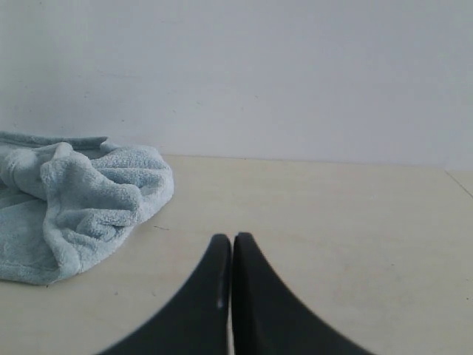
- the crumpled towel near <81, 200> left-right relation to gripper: left
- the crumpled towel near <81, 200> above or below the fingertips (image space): above
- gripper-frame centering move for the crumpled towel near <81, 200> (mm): 189 left, 132 down
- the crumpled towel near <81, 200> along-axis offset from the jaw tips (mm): 315
